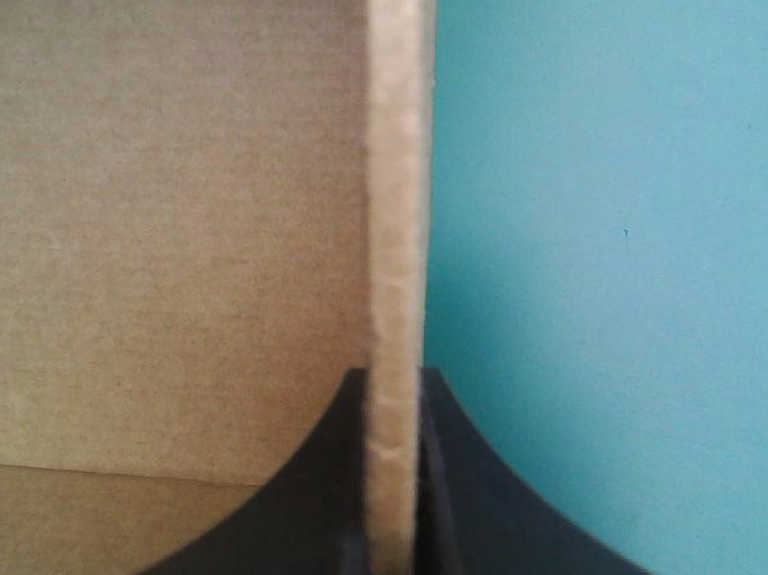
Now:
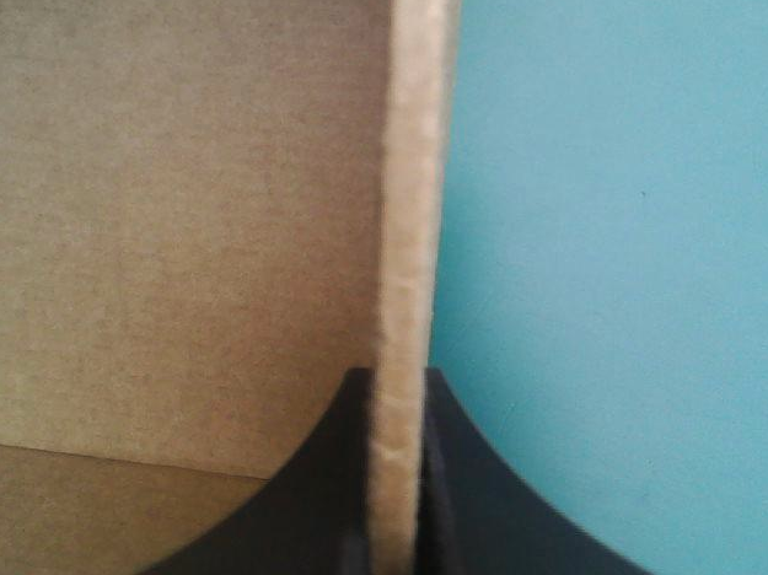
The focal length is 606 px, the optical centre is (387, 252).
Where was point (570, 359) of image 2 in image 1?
[560, 383]
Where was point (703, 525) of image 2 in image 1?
[688, 545]
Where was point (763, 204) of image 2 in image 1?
[741, 240]
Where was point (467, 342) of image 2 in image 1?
[466, 366]
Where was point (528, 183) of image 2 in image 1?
[522, 223]
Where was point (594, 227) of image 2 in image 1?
[581, 262]
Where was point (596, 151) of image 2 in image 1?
[583, 193]
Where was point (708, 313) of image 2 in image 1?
[690, 342]
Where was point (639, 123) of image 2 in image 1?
[622, 168]
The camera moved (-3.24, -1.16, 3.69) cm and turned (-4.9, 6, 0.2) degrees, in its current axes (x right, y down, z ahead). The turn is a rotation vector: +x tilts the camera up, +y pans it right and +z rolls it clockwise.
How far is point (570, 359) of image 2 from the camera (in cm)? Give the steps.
Match in image 1: (560, 383)
Lens distortion: small
Without the rotation = (560, 383) rotated by (4.9, -6, -0.2) degrees = (491, 327)
Disparity in x = 491 - 570 = -79 px
Pixels from centre = 491 - 387 = 104 px
Depth = (focal length · move right - pixels from centre · move ahead) / disparity = (606 · (-3.24) - 104 · 3.69) / (-79) = (-1963.44 - 383.76) / (-79) = -2347.2 / (-79) = 29.7 cm
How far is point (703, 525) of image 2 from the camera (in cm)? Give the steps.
Match in image 1: (688, 545)
Lens distortion: small
Without the rotation = (688, 545) rotated by (4.9, -6, -0.2) degrees = (604, 472)
Disparity in x = 604 - 703 = -99 px
Pixels from centre = 604 - 387 = 217 px
Depth = (focal length · move right - pixels from centre · move ahead) / disparity = (606 · (-3.24) - 217 · 3.69) / (-99) = (-1963.44 - 800.73) / (-99) = -2764.17 / (-99) = 27.9 cm
